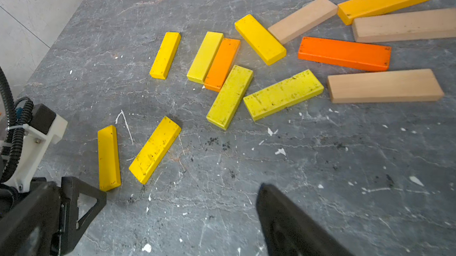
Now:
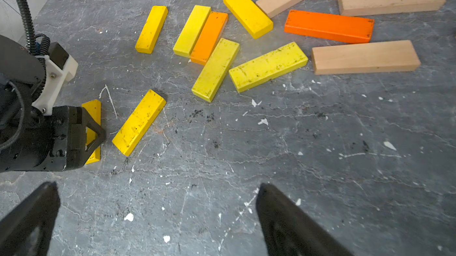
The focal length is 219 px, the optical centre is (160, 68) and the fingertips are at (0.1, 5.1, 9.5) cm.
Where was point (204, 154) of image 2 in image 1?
[221, 184]
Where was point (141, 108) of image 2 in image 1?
[157, 135]
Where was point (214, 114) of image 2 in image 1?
[229, 142]
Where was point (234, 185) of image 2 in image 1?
[253, 218]
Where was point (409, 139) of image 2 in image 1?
[437, 175]
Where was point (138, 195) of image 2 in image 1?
[156, 225]
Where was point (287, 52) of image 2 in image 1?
[302, 80]
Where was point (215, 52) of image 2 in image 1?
[229, 79]
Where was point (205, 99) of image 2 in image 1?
[220, 126]
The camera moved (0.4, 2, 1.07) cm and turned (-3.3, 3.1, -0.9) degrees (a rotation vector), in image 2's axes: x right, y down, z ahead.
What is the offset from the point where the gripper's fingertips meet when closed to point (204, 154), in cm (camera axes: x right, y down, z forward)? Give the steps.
Match in image 1: (221, 184)
Lens distortion: small, but non-square pixels can throw off triangulation
Depth ~ 27.2 cm
Right of the camera ~ 5.5 cm
Down from the camera ~ 10.0 cm
From the fingertips = (right, down, depth) - fingertips = (5.5, 10.0, 27.2) - (0.1, 5.1, 9.5) = (5.4, 4.9, 17.7) cm
Between the fingers? no
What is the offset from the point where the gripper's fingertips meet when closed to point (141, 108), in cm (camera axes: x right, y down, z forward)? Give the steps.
Match in image 1: (157, 135)
Lens distortion: small, but non-square pixels can throw off triangulation
Depth ~ 31.9 cm
Right of the camera ~ -2.7 cm
Down from the camera ~ 5.5 cm
From the fingertips = (right, down, depth) - fingertips = (-2.7, 5.5, 31.9) - (0.1, 5.1, 9.5) = (-2.8, 0.4, 22.4) cm
Between the fingers? no
